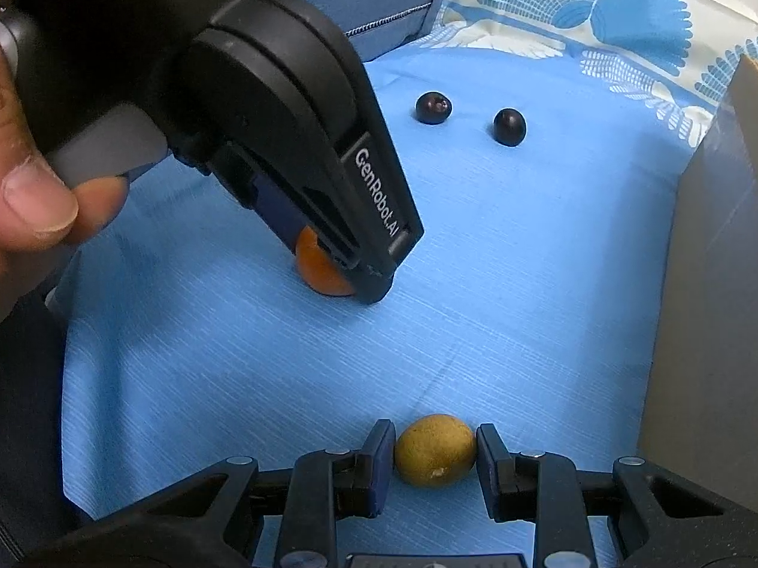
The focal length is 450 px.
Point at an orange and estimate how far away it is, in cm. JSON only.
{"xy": [315, 268], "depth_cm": 18.9}
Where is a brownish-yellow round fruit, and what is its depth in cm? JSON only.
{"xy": [435, 451], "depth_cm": 13.3}
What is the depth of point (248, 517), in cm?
7.7
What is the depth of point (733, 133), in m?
0.213
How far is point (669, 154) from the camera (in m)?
0.352
